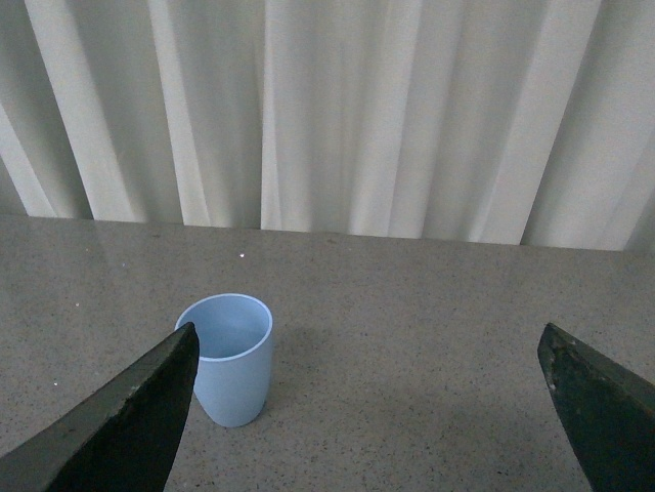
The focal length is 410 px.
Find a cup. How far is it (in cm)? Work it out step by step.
Position in the image: (232, 323)
Opposite edges: (215, 295), (253, 419)
Apparent span = √((253 − 215)² + (419 − 295)²) = 130 px
Actual span ≈ 12.0 cm
Distance from the camera = focal length × actual span ÷ apparent span = 410 × 12.0 ÷ 130 = 37.8 cm
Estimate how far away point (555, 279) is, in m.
0.595
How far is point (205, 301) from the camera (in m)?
0.364
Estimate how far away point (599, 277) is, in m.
0.603
